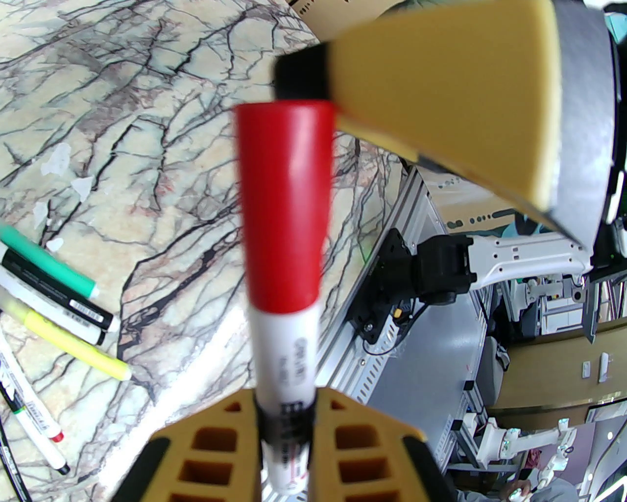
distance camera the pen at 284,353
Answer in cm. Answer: 6.1 centimetres.
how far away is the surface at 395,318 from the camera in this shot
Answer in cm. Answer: 47.8 centimetres.
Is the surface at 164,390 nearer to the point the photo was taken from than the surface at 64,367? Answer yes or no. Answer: No.
